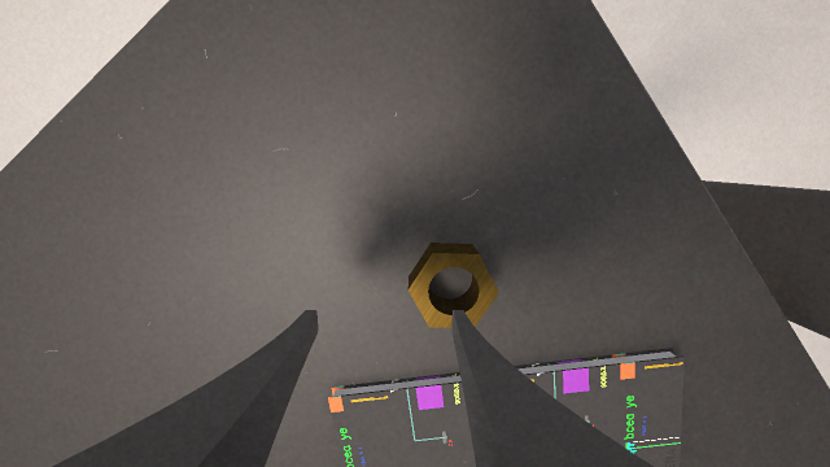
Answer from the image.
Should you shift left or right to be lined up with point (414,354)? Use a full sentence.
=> With respect to the fingers, point (414,354) is located on the right.
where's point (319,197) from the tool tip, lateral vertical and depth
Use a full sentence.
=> The move that takes the tool tip to point (319,197), in its own frame, is 3.6cm to the left, 4.3cm up and 4.9cm forward.
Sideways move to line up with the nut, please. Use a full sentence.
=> The lateral offset of the nut from the gripper fingertips is 4.0cm to the right.
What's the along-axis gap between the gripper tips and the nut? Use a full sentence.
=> For the fingertips to be even with the nut, the arm must advance 3.5cm.
